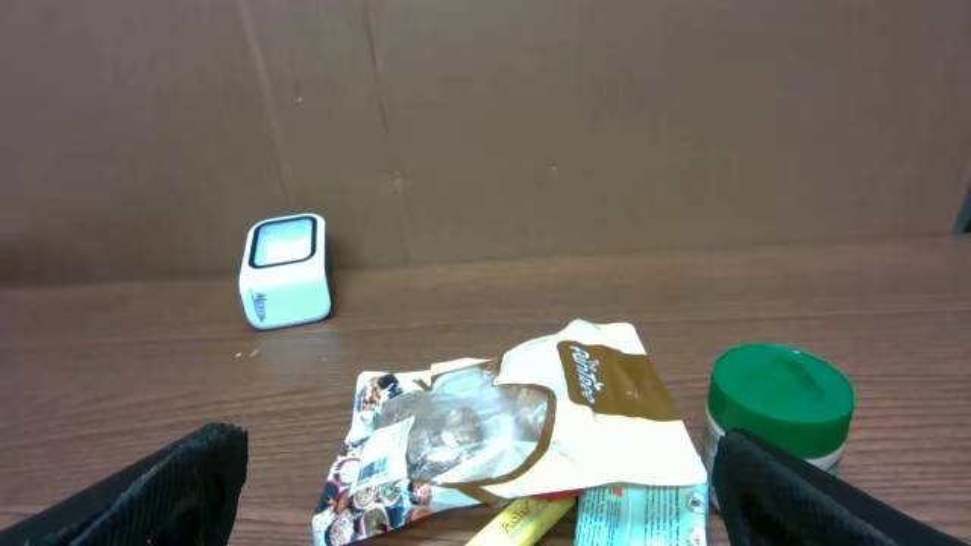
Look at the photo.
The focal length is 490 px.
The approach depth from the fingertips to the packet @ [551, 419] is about 5.6in.
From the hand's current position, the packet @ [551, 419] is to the right.
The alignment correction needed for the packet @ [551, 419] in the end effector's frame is 1.5in right and 4.6in down.
